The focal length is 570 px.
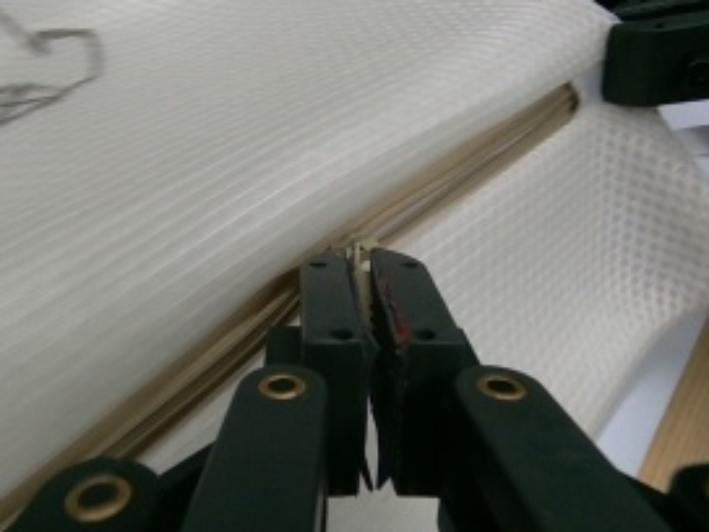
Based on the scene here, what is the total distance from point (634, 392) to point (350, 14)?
0.481 feet

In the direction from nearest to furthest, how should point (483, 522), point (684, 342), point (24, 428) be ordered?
point (483, 522)
point (24, 428)
point (684, 342)

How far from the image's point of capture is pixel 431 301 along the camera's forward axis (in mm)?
84

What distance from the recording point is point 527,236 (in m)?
0.15

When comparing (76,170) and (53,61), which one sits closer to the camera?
(76,170)

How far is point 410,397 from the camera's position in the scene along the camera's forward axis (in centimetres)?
7.4

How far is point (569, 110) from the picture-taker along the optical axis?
168 mm

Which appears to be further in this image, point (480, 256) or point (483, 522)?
point (480, 256)

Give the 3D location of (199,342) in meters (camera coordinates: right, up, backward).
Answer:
(-0.029, -0.014, -0.104)

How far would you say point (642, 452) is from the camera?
17.0 centimetres

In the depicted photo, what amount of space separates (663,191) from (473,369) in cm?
13.1

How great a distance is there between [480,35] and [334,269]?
10.2cm

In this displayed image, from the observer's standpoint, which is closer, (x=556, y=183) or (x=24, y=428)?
(x=24, y=428)

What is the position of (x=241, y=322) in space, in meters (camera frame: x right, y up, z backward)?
(-0.022, -0.011, -0.110)

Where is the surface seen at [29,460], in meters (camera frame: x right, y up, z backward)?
(-0.056, -0.033, -0.092)

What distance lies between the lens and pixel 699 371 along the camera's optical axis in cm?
20.0

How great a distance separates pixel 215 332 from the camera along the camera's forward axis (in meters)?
0.11

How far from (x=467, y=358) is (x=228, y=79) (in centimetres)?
11.9

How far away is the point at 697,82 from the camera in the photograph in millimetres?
158

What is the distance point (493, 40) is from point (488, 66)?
0.038 feet

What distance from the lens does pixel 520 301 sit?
0.14 meters

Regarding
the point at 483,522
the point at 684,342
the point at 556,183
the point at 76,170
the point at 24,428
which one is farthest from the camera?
the point at 684,342

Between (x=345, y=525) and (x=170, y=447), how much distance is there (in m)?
0.04
